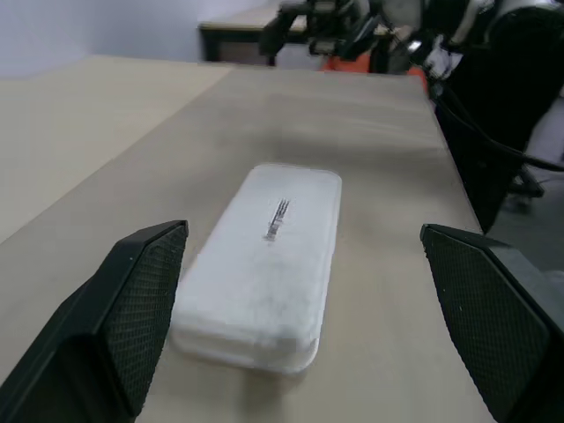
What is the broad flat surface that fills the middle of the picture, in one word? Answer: Table
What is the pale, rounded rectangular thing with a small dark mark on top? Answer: It looks like a smooth white plastic box or block, though its exact purpose isn't clear.
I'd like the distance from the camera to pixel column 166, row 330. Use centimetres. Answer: Approx. 8.3 centimetres
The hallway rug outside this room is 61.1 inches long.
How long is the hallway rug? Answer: 61.1 inches
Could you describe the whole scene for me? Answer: Two dark, ridged gripper fingers reach in from the lower left and right corners over a table. Between them lies a white rounded block with a small dark mark on it. The background is blurry, with some dark equipment and a patch of orange-red near the top right.
